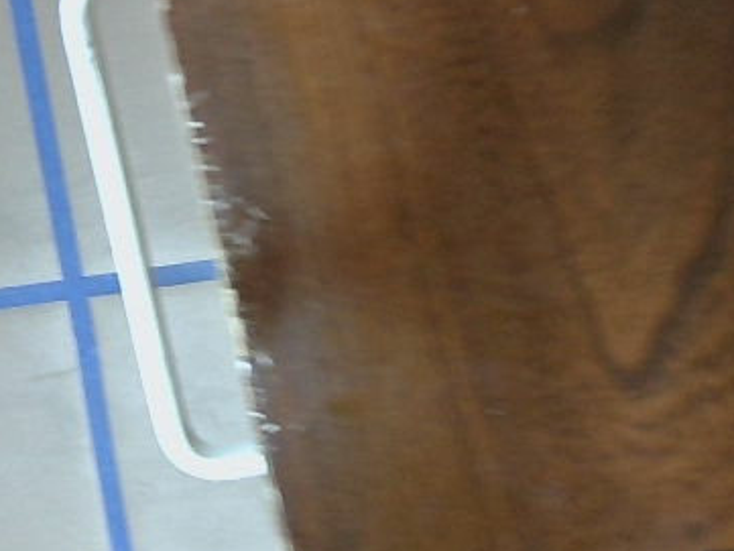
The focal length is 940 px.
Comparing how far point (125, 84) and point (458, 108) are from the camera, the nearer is point (458, 108).
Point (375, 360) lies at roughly 24 cm from the camera.
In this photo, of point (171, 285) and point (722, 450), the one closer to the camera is point (722, 450).
